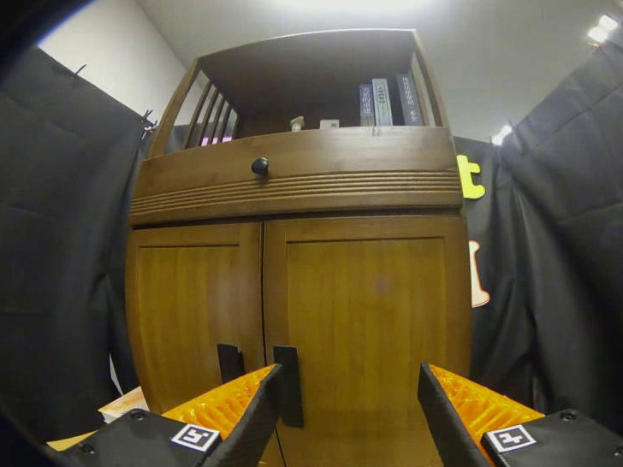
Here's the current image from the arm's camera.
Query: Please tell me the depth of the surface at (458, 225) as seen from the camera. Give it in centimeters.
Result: 31.0
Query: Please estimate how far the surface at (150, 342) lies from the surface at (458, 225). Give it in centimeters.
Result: 55.3
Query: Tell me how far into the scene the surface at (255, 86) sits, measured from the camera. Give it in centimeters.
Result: 73.6
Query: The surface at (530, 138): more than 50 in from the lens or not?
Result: Nope
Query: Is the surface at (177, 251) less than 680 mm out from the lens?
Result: Yep
